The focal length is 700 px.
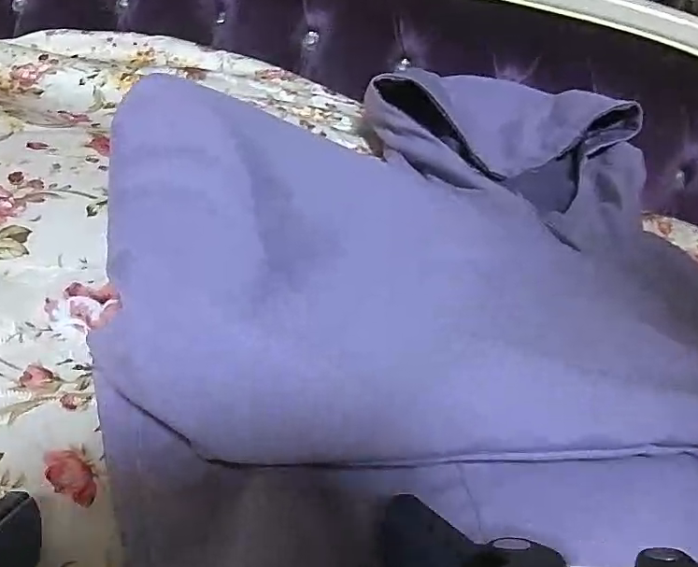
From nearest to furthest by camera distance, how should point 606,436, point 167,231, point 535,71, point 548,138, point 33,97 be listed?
point 606,436 < point 167,231 < point 33,97 < point 548,138 < point 535,71

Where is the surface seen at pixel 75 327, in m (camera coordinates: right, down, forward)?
(-0.076, 0.012, 0.183)

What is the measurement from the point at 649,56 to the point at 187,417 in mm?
580

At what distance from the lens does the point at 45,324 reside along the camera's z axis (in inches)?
7.13

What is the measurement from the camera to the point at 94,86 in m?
0.400

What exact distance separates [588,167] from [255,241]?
0.324 meters

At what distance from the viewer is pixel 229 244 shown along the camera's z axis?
191 millimetres

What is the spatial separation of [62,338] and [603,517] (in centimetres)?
15.0

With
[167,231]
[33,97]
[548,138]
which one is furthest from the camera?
[548,138]

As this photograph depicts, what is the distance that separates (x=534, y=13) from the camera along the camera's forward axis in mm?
593

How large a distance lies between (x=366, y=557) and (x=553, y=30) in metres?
0.566

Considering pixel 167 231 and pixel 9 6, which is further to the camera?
pixel 9 6

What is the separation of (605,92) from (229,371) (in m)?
0.532

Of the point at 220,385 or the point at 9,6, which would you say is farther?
the point at 9,6

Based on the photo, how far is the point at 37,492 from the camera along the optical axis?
0.139 m

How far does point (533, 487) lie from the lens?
0.160 meters

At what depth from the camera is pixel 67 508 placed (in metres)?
0.138

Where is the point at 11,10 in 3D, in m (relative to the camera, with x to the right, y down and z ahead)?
(-0.322, -0.283, 0.599)

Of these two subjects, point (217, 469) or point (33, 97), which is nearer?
point (217, 469)

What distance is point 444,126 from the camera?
0.464 metres

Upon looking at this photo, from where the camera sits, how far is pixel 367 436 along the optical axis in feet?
0.521

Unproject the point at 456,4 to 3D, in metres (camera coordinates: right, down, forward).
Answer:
(0.107, -0.257, 0.604)

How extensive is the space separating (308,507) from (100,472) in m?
0.049
